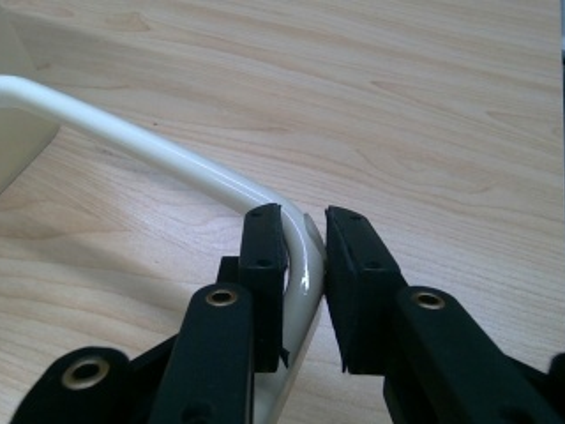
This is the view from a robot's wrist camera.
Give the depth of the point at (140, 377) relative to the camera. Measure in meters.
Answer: 0.061 meters
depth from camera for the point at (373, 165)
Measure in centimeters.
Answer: 22.6 centimeters
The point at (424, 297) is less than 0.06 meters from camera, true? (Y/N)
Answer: N
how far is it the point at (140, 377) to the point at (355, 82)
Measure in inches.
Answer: 9.6 inches
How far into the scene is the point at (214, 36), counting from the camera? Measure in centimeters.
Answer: 28.6 centimeters
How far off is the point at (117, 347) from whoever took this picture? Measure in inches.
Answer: 6.7 inches
